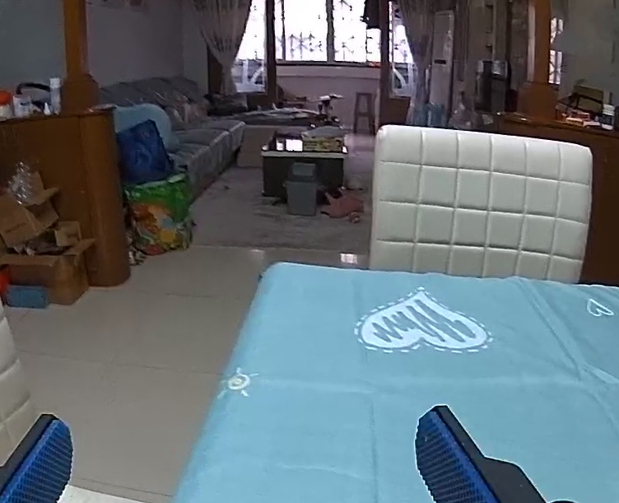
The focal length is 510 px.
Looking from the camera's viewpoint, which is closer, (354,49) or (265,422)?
(265,422)

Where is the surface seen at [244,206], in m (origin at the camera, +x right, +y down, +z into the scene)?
(-0.455, -0.322, 3.569)

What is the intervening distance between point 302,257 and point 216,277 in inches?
20.16

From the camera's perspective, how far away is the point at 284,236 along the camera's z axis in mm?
3045

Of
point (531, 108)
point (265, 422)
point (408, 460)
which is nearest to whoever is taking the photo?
point (408, 460)

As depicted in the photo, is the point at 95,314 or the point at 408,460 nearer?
the point at 408,460

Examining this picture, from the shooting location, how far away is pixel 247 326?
1.968 ft

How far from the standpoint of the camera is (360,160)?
15.801 ft

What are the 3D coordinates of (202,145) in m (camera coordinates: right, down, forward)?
(-0.808, -0.819, 3.758)

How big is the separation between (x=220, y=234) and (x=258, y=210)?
19.90 inches

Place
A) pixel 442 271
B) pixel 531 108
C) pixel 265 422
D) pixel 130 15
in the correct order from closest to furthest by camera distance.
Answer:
pixel 265 422 → pixel 442 271 → pixel 531 108 → pixel 130 15

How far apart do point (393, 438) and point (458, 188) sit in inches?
20.11

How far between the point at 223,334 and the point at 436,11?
468.3 centimetres

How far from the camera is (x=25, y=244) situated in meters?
2.08

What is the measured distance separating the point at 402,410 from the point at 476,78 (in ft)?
16.05

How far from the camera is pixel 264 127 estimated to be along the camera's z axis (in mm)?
4859

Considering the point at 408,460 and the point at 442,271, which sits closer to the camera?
the point at 408,460

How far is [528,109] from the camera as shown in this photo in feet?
6.59

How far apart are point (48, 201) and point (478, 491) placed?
8.020 feet

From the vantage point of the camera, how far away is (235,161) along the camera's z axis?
4.69 m

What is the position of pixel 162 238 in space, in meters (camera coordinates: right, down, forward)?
(-0.798, -0.076, 2.681)

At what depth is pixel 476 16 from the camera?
14.629 feet

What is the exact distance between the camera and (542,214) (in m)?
0.81
